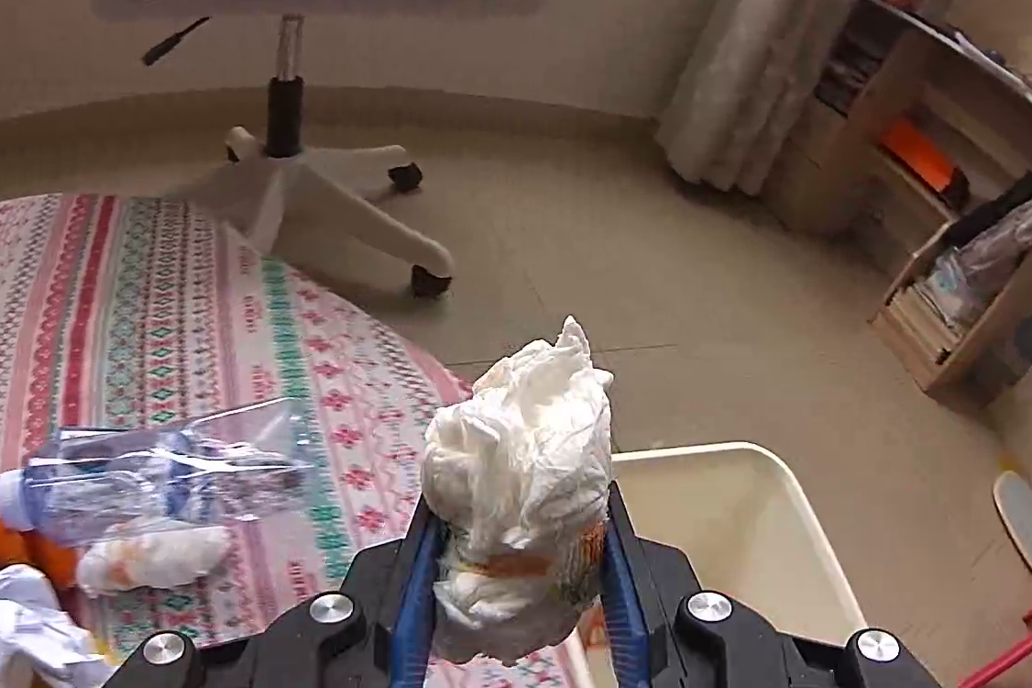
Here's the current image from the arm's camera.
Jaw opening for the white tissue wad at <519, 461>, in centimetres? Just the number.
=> 3.2
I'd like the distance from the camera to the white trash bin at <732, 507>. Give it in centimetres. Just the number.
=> 43.9
